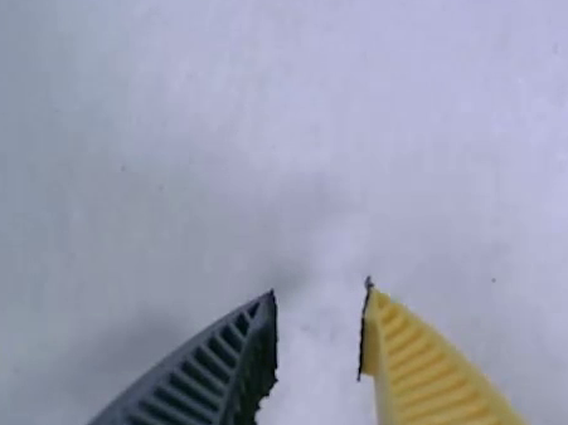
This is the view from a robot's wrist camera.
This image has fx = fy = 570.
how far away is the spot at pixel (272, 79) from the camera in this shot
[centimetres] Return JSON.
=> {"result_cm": 15.8}
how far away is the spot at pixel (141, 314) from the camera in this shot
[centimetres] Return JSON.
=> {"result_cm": 14.8}
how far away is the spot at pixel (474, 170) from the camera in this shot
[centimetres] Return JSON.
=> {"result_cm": 15.6}
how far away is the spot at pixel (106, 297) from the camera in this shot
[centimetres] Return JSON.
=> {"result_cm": 14.8}
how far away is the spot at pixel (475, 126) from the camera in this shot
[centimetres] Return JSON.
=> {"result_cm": 15.8}
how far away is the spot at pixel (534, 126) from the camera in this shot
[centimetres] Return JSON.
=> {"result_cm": 15.8}
